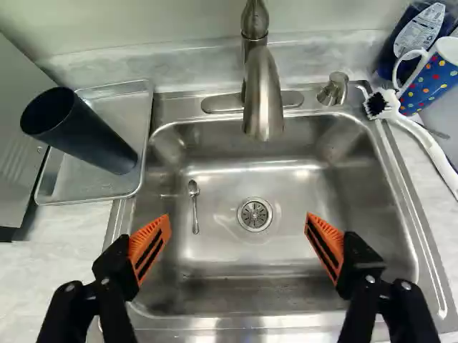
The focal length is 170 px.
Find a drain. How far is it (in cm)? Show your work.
Position in the image: (255, 215)
Endpoints: (237, 215), (272, 215)
Apparent size = 272 - 237 = 35 px
Actual size ≈ 10.8 cm
Depth = focal length × actual size / apparent size = 170 × 10.8 / 35 = 52.5 cm
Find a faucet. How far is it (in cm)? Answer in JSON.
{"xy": [264, 103], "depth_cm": 19.4}
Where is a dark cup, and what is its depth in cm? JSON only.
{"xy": [84, 131], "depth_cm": 25.8}
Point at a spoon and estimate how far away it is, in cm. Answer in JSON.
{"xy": [195, 209], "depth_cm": 55.7}
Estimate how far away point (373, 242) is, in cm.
37.8
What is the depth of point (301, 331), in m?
0.276
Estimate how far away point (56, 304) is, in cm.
9.0
